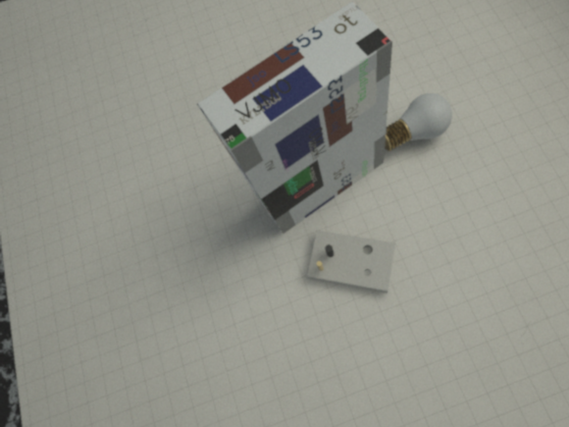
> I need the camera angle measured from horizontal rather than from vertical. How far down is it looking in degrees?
About 68°
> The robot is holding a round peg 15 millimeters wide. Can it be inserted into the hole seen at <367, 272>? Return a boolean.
False
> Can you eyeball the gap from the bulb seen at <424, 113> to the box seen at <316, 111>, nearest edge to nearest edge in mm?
About 7 millimeters
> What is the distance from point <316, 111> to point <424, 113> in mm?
About 175 millimeters
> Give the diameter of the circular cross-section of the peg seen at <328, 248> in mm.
About 7 millimeters
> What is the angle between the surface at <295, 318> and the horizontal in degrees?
About 0°
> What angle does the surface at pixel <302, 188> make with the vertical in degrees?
About 0°
